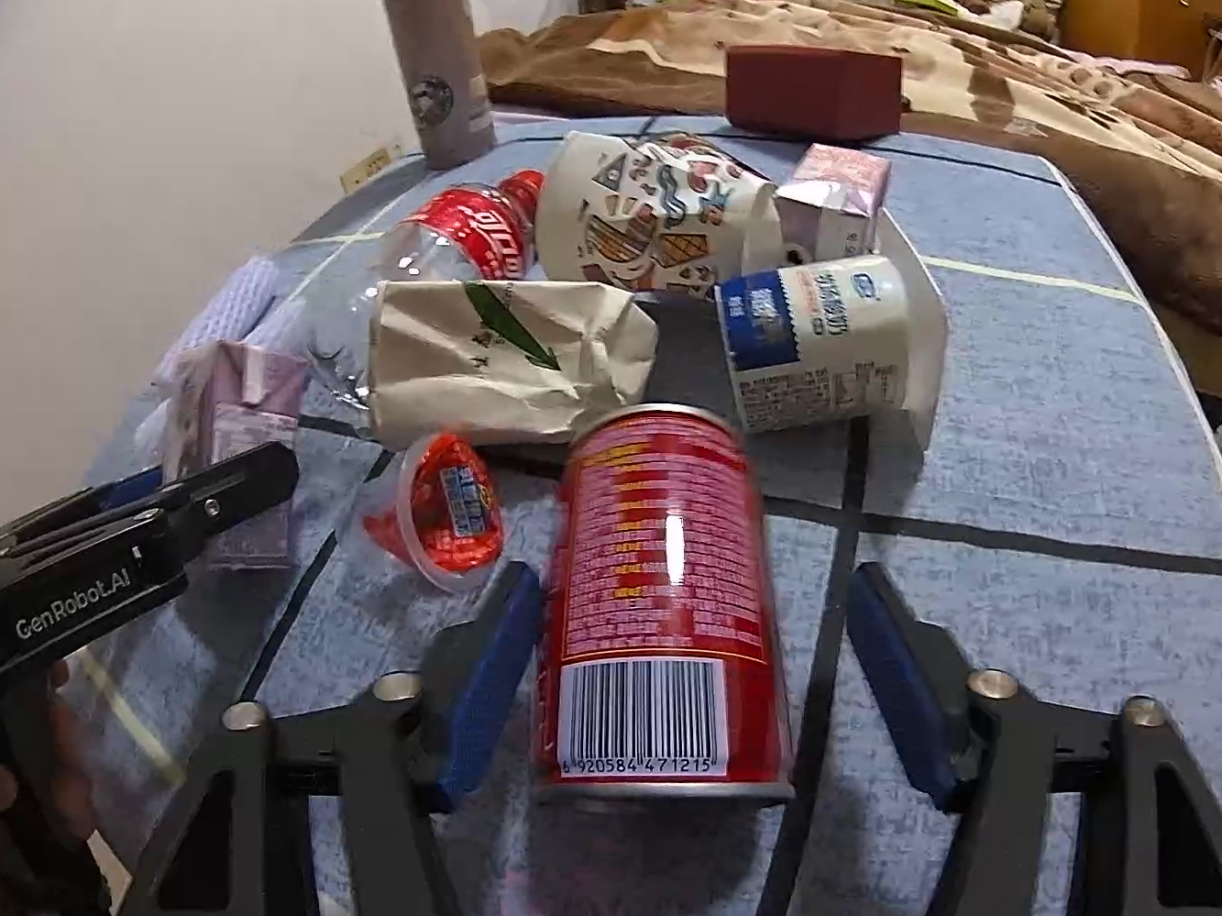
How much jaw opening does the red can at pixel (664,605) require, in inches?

1.7

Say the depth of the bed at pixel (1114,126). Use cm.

59.6

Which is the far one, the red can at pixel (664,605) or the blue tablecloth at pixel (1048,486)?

blue tablecloth

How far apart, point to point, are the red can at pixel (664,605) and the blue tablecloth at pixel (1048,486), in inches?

5.4

